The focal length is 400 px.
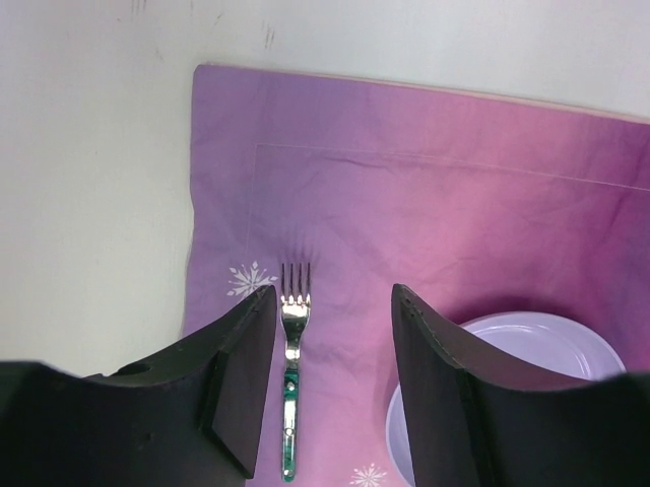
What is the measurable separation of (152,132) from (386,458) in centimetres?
33.9

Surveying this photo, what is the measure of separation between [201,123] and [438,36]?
0.18m

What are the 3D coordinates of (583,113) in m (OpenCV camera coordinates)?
(0.186, -0.097, 0.289)

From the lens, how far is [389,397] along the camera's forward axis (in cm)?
33.5

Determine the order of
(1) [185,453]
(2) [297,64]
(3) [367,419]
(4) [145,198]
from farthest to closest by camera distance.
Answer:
(3) [367,419] → (4) [145,198] → (2) [297,64] → (1) [185,453]

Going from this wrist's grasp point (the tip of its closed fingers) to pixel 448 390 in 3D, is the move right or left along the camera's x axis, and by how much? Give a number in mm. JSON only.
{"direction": "right", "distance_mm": 22}

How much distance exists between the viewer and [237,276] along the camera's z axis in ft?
1.04

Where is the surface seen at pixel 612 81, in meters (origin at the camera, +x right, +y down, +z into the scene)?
(0.205, -0.118, 0.284)

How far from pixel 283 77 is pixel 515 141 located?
0.18 m

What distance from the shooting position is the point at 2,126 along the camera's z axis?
0.29m

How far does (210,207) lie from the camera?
304mm

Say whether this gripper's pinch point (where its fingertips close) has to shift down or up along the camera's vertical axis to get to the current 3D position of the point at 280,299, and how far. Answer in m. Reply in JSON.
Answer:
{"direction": "down", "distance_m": 0.026}

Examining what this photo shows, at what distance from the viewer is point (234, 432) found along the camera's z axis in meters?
0.09

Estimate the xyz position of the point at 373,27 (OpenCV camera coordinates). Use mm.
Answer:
(30, -152, 277)

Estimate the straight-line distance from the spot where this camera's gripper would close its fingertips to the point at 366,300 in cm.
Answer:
17.4

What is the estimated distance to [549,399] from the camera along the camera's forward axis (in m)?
0.04

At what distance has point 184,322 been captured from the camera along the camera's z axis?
0.33 m

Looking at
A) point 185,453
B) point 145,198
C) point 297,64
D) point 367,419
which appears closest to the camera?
point 185,453

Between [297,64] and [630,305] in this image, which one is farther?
[630,305]

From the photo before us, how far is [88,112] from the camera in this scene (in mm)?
291

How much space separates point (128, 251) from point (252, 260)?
0.10 meters

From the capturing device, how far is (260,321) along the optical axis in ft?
0.40

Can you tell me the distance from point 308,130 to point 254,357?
213 mm

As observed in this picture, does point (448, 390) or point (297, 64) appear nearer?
point (448, 390)

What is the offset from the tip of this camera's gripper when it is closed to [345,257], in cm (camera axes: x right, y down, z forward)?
(1.1, -0.9, 16.3)

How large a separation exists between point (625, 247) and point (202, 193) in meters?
0.33
